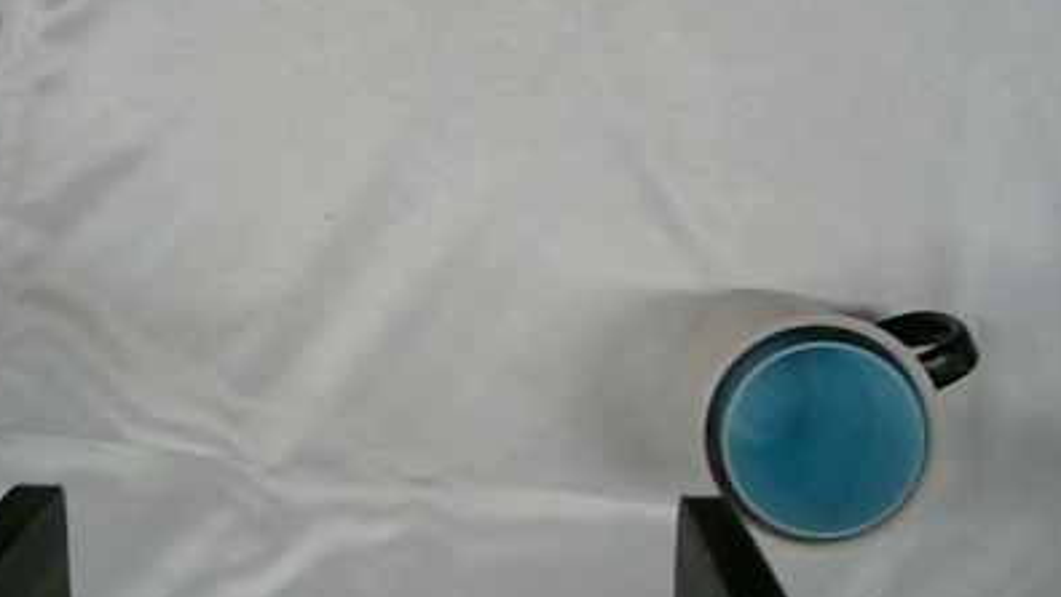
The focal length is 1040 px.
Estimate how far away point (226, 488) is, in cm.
49.3
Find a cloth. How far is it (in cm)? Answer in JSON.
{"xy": [381, 46], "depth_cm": 48.5}
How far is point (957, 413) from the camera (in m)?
0.476
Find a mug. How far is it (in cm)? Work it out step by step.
Pixel: (810, 400)
Edge pixels: (802, 539), (832, 308)
Apparent size = √((832 - 802)² + (539 - 308)²) = 233 px
Physical size ≈ 8.8 cm
Distance = focal length × physical size / apparent size = 1040 × 8.8 / 233 = 39.3 cm
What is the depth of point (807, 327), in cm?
40.5
